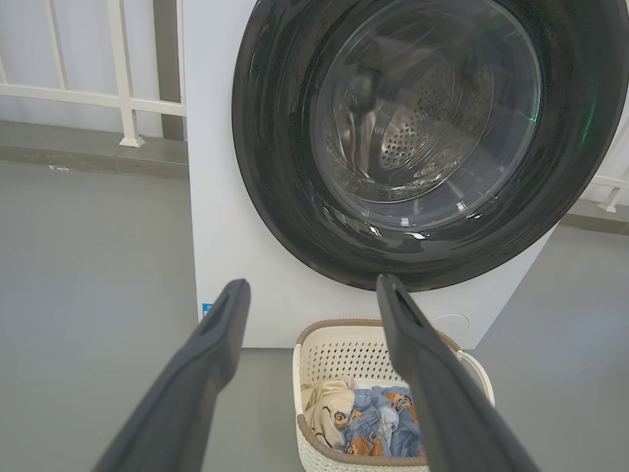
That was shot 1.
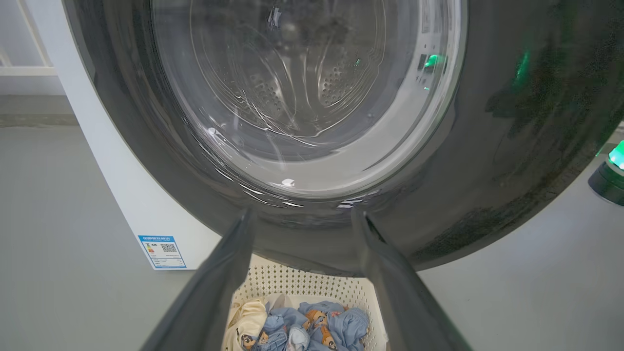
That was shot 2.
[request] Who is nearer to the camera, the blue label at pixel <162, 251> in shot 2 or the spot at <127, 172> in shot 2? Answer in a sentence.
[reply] The spot at <127, 172> in shot 2 is closer.
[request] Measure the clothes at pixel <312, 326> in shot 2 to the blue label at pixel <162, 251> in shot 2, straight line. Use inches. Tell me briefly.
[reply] About 12.4 in apart.
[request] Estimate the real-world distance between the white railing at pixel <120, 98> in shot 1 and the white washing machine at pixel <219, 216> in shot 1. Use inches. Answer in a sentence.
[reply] I get 35.8 in.
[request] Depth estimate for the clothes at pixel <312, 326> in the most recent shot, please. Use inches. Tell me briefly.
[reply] About 16.2 in from the camera.
